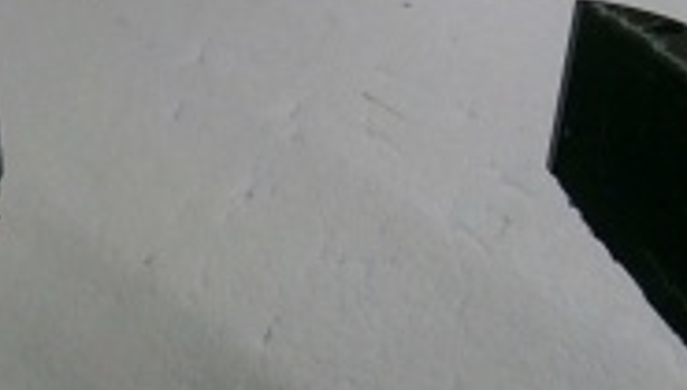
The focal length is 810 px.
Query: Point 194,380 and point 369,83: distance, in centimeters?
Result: ~8.9 centimeters
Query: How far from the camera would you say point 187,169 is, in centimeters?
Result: ~18.2 centimeters
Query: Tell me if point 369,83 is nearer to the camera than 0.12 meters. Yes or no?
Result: no
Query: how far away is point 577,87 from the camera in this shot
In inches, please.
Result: ~4.5 inches
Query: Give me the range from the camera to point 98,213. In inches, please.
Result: ~6.7 inches
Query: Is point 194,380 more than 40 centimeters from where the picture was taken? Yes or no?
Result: no
